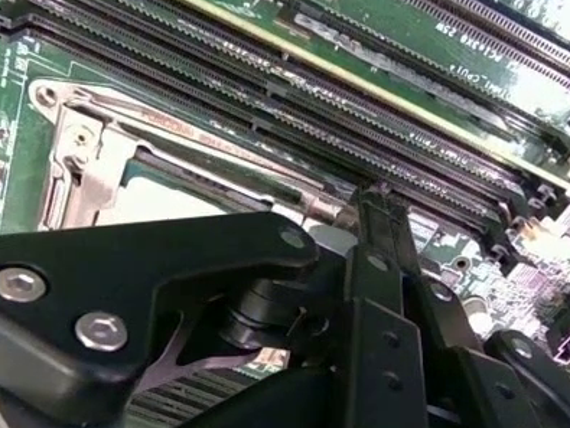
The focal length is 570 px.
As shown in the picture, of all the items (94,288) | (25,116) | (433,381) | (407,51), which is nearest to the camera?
(94,288)

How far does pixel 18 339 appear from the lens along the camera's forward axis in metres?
0.070

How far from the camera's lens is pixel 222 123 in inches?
6.07

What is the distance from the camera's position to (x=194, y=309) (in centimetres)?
10.0

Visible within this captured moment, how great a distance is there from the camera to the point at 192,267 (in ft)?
0.310

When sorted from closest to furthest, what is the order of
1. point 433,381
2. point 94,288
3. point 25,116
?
1. point 94,288
2. point 433,381
3. point 25,116

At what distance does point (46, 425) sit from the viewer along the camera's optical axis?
0.235 ft

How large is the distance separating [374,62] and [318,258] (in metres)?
0.046

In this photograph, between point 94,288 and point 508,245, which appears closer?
point 94,288

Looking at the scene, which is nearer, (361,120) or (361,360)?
(361,360)

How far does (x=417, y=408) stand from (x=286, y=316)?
1.49 inches

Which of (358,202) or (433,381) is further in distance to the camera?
(358,202)

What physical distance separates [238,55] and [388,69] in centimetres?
3.8

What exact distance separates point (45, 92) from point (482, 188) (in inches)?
4.75

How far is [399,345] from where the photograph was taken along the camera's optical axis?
91 millimetres

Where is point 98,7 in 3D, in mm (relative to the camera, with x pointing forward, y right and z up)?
(142, -44, 49)

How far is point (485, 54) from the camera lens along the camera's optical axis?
0.456ft

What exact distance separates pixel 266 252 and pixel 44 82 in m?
0.088

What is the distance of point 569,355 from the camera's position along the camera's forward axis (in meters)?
0.167

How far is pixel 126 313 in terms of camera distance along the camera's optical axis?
79 millimetres

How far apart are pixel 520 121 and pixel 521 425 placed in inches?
3.36

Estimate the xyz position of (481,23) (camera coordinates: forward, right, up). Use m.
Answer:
(0.128, 0.044, 0.043)

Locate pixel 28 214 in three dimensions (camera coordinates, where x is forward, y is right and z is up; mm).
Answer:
(181, -78, 0)
